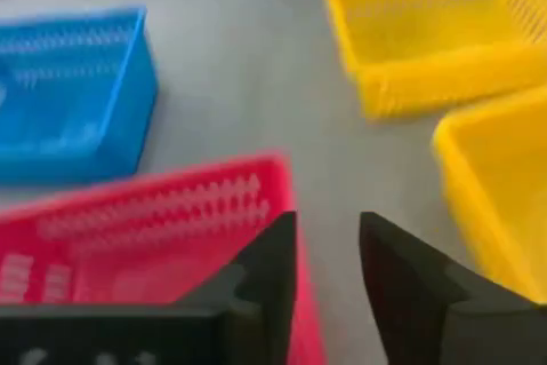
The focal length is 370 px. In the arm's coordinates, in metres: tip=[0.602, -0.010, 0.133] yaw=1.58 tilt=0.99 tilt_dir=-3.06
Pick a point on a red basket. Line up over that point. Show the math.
Red basket: at (144, 244)
Spot straight below the gripper: (338, 318)
Offset right in the image ~ -0.114 m
Offset up in the image ~ 0.043 m
Image right, in the arm's axes = (cos(yaw), sin(yaw)) = (cos(1.58), sin(1.58)) = (-0.009, 1.000)
Image up, in the arm's axes = (-sin(yaw), cos(yaw)) = (-1.000, -0.009)
Move = offset right * image right + offset up * image up = -0.114 * (-0.009, 1.000) + 0.043 * (-1.000, -0.009) = (-0.042, -0.114) m
Target = tip + move = (0.602, -0.010) + (-0.042, -0.114) = (0.560, -0.124) m
Distance to move = sqrt((-0.042)**2 + (-0.114)**2) = 0.121 m
Lined up already (within 0.02 m)? 0.121 >= 0.02, so no
